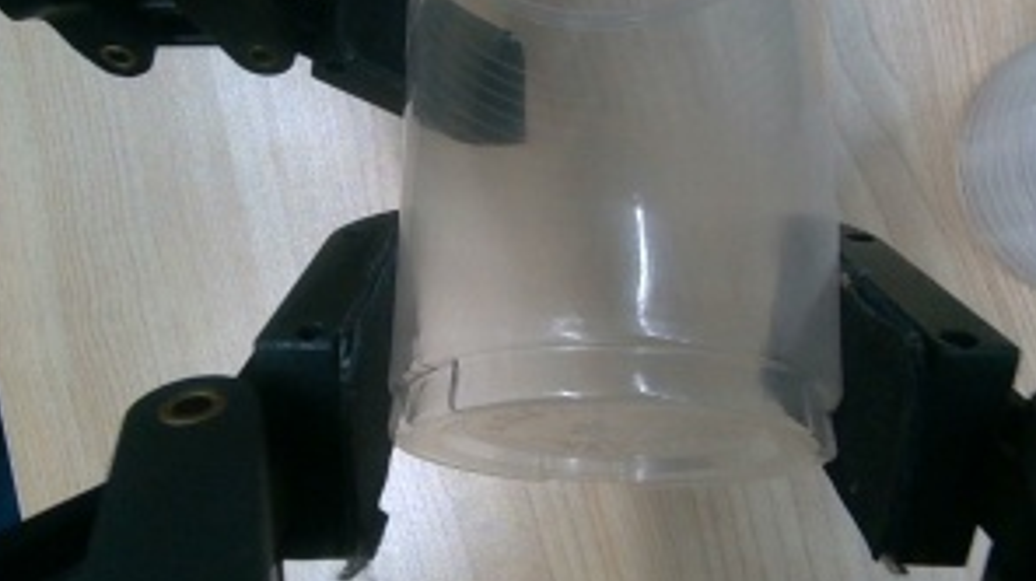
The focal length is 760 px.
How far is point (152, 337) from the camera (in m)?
0.21
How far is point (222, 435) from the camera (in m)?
0.06
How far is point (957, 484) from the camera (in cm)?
7.4
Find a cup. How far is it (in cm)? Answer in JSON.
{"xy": [617, 334], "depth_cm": 7.1}
